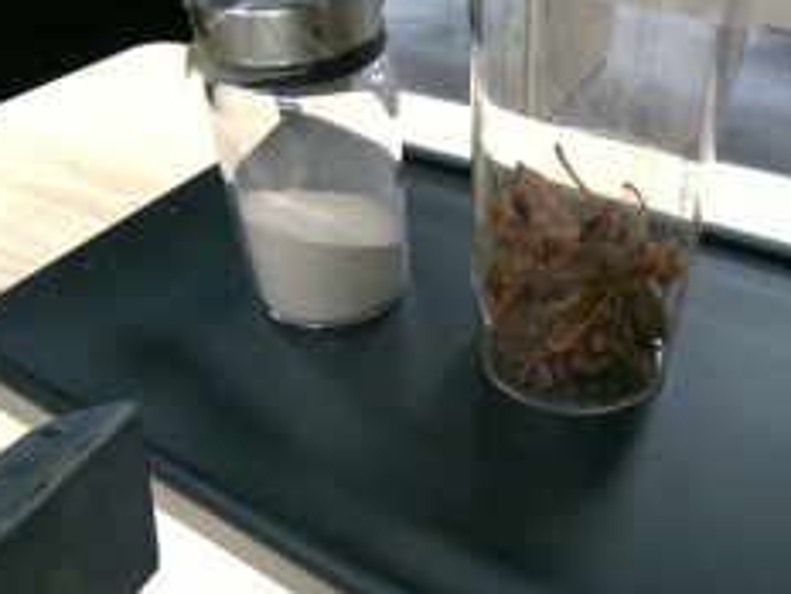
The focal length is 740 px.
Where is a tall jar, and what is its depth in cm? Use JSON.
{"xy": [608, 46], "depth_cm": 15.4}
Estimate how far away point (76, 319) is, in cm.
27.4
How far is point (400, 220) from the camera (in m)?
0.259
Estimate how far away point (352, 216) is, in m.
0.235
